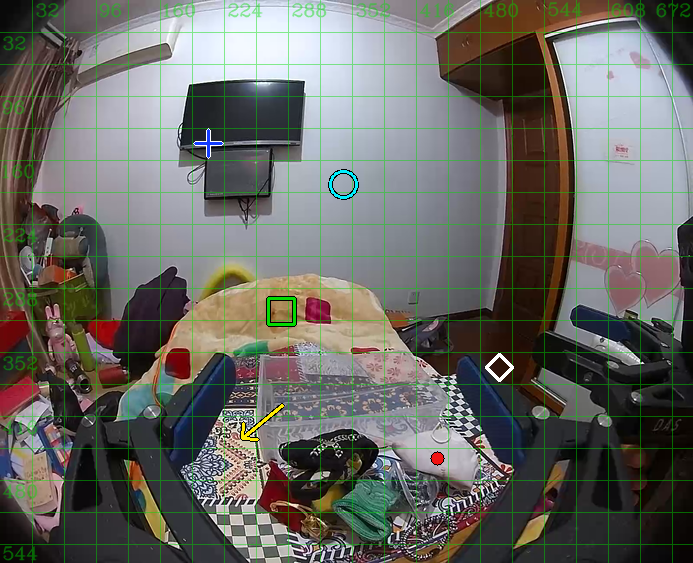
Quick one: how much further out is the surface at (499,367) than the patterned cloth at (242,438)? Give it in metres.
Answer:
roughly 1.16 meters
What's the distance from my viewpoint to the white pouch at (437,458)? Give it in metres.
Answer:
roughly 0.23 meters
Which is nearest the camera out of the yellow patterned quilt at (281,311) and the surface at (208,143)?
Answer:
the yellow patterned quilt at (281,311)
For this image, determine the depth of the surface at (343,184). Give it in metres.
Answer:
roughly 1.59 meters
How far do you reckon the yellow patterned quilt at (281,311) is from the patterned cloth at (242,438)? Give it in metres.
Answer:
roughly 0.52 meters
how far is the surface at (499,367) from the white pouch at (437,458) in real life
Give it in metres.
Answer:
roughly 1.58 meters
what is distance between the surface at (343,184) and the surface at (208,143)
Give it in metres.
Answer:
roughly 0.86 meters
